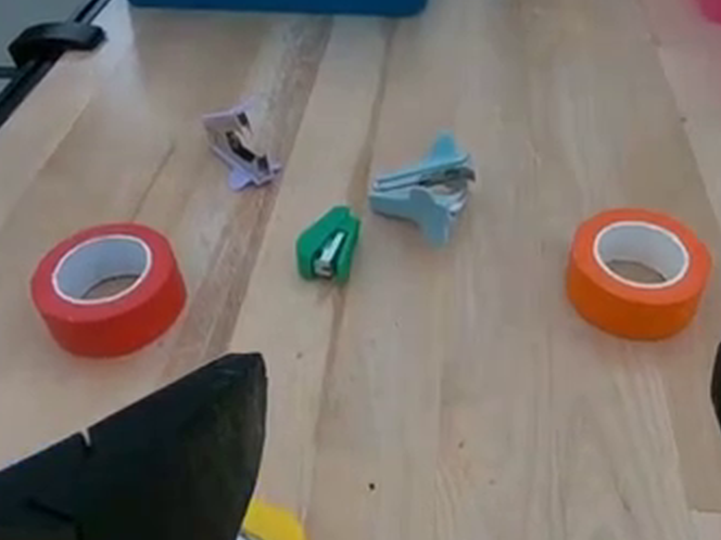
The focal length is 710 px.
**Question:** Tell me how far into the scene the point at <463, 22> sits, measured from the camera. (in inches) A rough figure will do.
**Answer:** Around 20 inches.

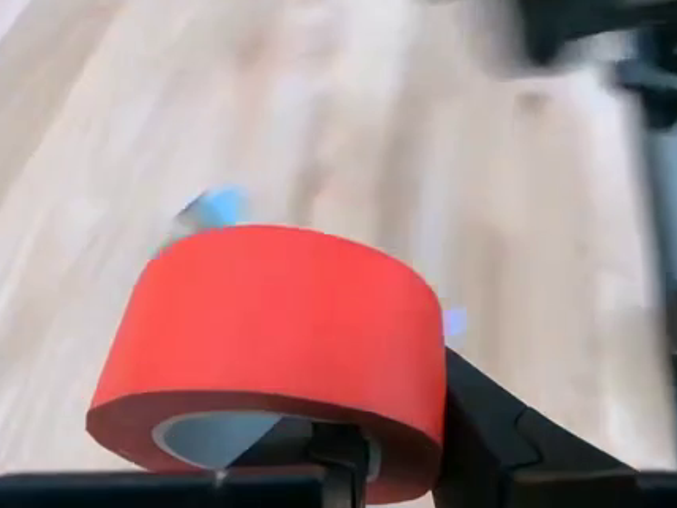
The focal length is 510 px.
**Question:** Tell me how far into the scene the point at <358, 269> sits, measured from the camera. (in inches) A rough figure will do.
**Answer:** Around 3 inches.

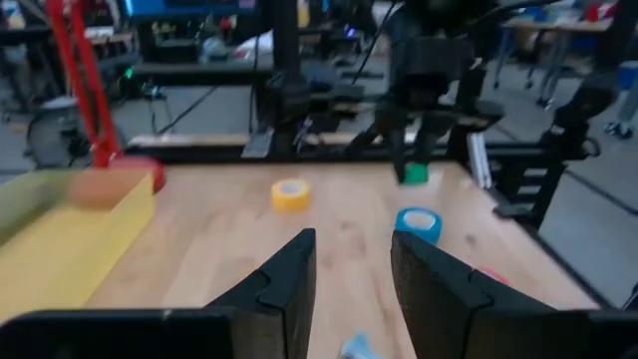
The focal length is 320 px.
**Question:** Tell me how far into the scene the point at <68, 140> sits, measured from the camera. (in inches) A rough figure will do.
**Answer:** Around 81 inches.

